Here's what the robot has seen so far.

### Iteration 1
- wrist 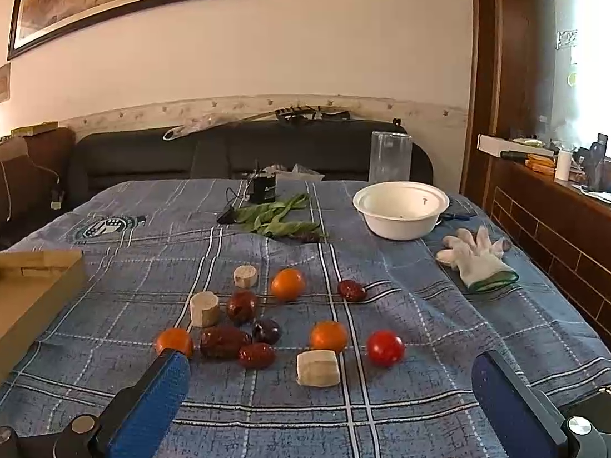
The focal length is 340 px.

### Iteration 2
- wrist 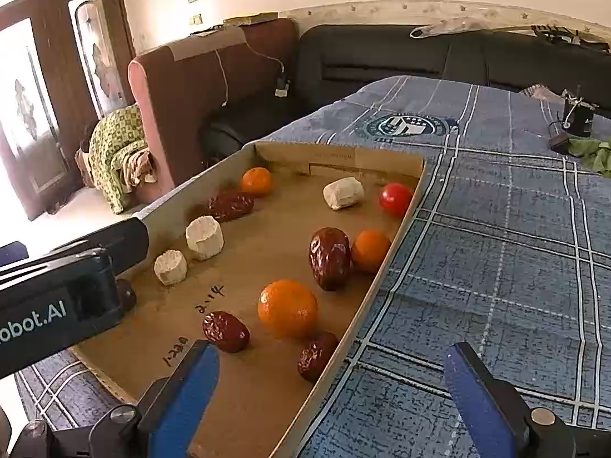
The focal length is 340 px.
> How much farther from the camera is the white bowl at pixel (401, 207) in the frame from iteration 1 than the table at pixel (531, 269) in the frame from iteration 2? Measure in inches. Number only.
13.2
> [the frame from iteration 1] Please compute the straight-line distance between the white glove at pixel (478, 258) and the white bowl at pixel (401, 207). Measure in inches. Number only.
7.6
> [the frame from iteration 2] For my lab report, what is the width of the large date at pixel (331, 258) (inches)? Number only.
1.1
